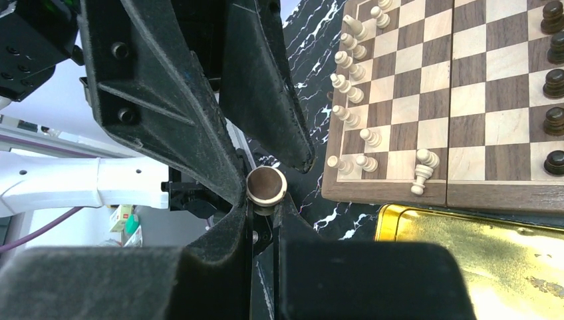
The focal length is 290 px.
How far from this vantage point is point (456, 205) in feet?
0.83

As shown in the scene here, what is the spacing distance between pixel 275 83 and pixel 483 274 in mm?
246

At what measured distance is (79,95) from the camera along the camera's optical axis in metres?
0.59

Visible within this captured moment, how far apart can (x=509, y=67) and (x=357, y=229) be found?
8.52 inches

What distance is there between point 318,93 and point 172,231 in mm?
460

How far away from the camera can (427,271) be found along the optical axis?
31 mm

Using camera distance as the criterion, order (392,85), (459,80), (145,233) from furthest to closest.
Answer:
(145,233) → (392,85) → (459,80)

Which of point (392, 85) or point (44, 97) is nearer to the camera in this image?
point (392, 85)

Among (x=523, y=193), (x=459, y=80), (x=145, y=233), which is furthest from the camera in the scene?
(x=145, y=233)

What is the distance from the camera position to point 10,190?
318 millimetres

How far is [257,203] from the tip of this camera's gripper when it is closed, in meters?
0.03

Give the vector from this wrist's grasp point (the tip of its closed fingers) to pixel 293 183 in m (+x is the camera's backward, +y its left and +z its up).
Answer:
(-0.283, -0.024, -0.013)

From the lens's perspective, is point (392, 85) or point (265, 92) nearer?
point (265, 92)

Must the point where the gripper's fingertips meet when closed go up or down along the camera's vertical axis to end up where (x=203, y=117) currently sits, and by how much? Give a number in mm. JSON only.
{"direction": "up", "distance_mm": 35}

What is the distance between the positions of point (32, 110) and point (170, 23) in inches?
26.78

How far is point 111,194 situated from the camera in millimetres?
360

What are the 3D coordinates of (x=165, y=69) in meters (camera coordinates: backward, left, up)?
(-0.106, 0.043, 0.035)

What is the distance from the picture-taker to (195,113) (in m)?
0.11

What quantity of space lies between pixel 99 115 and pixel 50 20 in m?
0.11

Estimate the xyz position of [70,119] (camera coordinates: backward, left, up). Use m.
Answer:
(-0.624, 0.465, 0.096)

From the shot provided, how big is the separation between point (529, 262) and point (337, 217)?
18.8 cm

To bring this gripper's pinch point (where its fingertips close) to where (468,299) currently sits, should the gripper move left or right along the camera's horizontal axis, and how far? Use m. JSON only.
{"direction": "right", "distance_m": 0.028}

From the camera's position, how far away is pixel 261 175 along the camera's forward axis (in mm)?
122

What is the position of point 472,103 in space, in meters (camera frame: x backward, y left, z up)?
(-0.264, -0.175, 0.055)

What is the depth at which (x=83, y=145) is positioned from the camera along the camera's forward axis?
2.099 ft

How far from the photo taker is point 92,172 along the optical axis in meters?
0.36

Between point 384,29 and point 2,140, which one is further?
point 2,140
